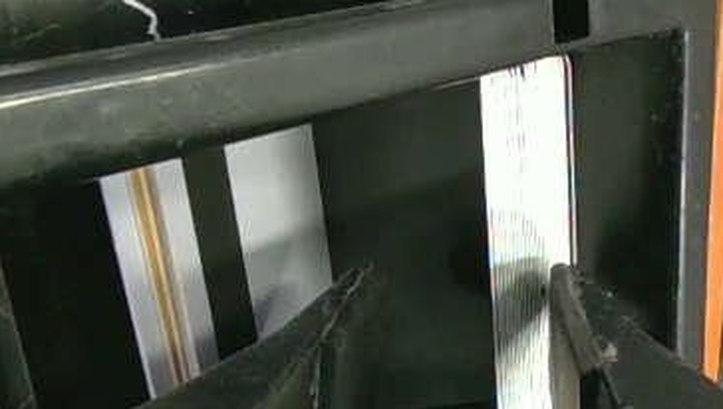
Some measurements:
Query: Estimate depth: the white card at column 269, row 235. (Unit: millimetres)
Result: 168 millimetres
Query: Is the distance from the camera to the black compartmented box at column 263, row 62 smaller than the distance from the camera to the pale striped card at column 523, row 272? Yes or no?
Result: yes
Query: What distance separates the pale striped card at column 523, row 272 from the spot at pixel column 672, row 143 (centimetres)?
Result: 3 centimetres
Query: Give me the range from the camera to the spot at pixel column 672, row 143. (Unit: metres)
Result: 0.13 metres
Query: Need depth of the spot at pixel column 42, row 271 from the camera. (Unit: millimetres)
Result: 155 millimetres
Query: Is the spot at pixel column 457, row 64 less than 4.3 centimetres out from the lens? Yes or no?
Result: no
